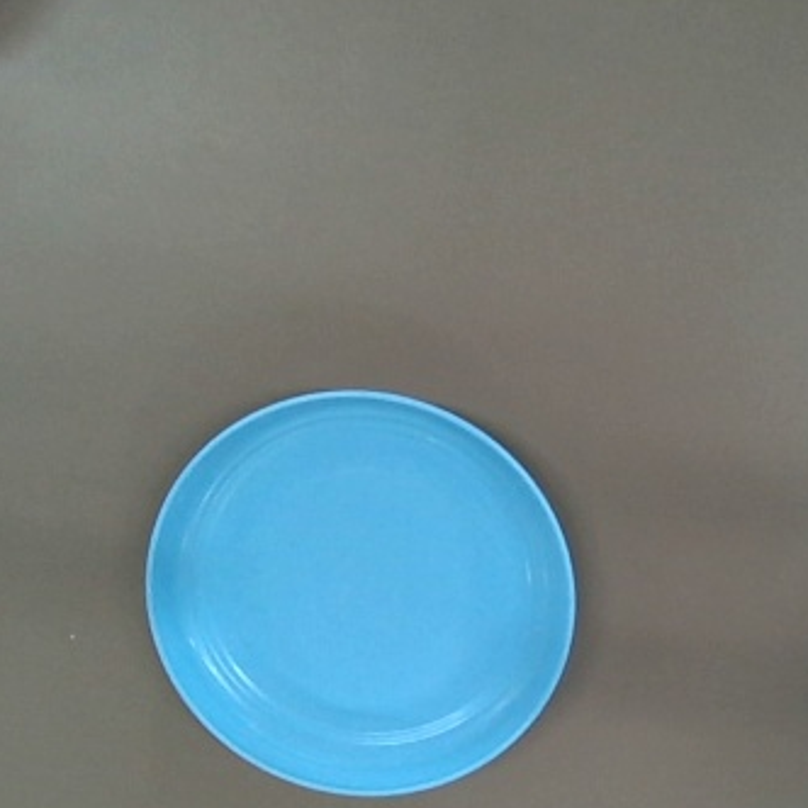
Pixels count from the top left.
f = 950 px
How wide is the blue plate, so I know how far to open the claw (centimetres)? Tell me briefly.

20.0 cm or so.

